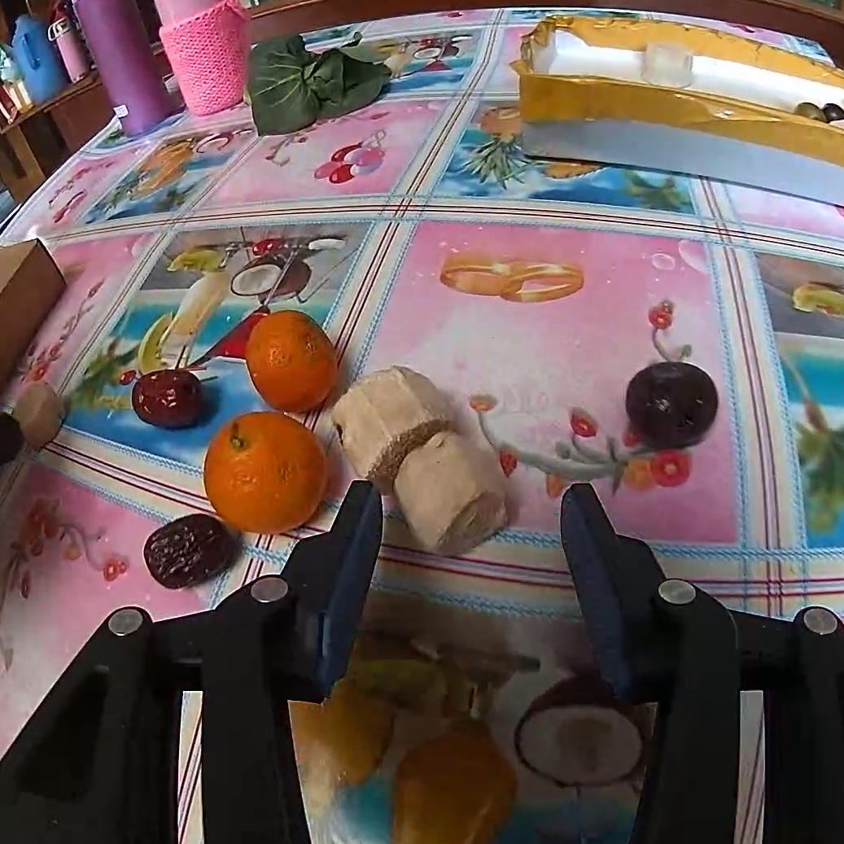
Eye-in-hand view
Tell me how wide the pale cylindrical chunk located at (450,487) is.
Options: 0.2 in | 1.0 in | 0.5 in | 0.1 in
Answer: 1.0 in
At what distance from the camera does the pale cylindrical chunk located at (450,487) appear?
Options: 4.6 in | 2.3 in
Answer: 4.6 in
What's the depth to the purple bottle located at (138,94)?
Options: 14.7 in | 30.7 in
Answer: 14.7 in
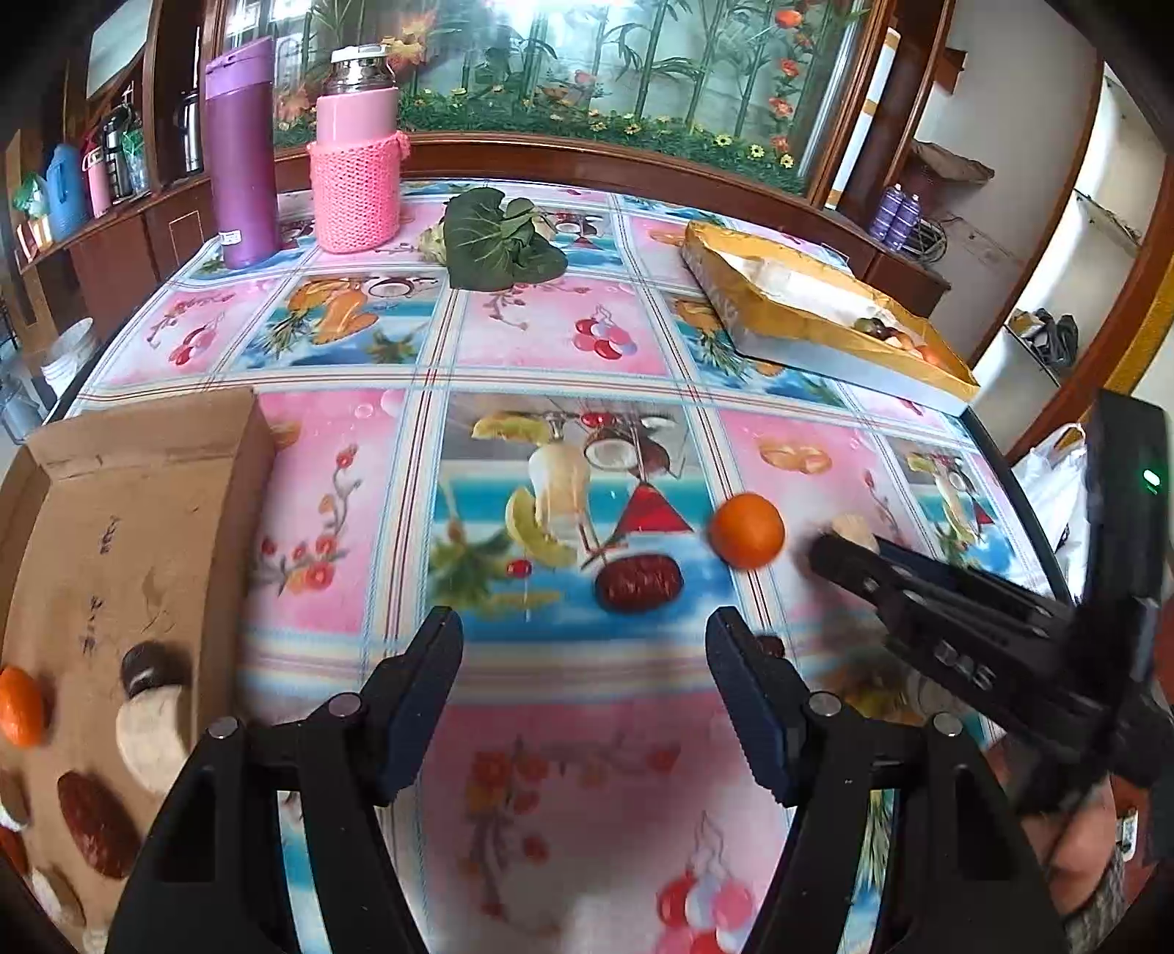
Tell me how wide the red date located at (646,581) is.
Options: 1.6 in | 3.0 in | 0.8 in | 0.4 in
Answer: 0.8 in
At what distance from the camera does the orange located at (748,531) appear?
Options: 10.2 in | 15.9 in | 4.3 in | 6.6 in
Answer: 6.6 in
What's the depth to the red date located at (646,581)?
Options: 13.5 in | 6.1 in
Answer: 6.1 in
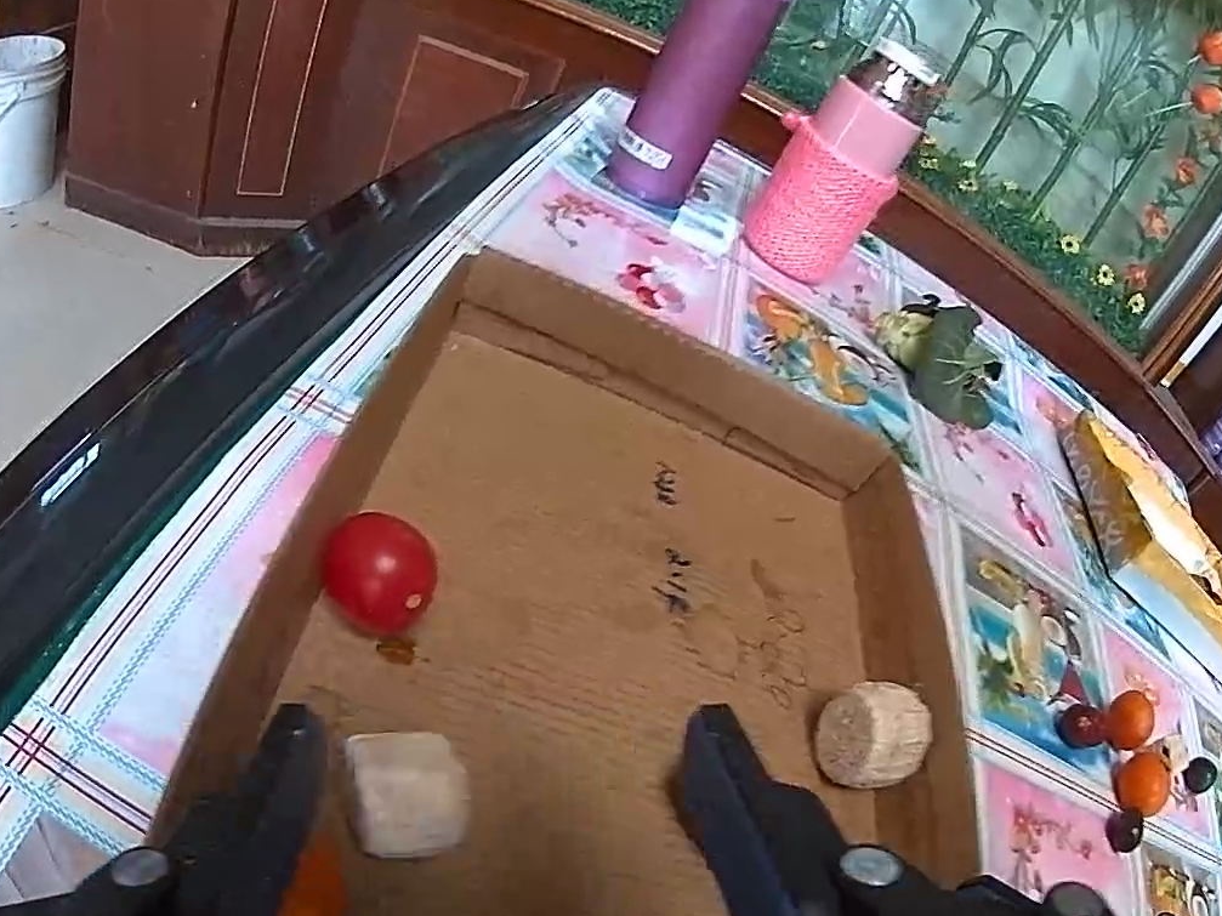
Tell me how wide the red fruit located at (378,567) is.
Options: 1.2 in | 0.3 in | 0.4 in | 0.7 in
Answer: 1.2 in
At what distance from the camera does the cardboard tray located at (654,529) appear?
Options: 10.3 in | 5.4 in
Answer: 10.3 in
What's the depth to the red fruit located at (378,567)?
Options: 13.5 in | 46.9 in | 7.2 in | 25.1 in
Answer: 7.2 in
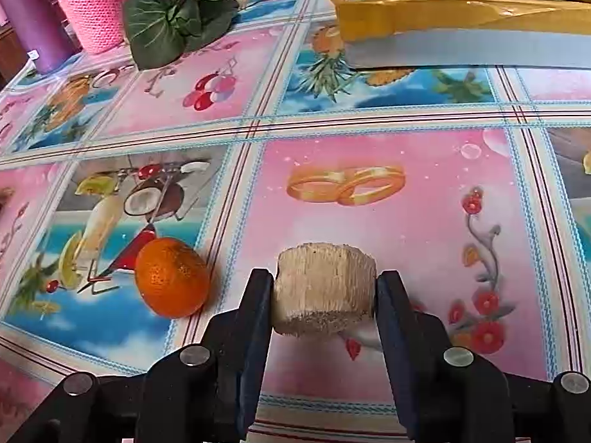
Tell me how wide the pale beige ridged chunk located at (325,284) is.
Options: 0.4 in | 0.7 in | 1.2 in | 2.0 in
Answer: 1.2 in
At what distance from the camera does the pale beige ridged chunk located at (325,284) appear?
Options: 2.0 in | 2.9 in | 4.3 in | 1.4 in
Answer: 4.3 in
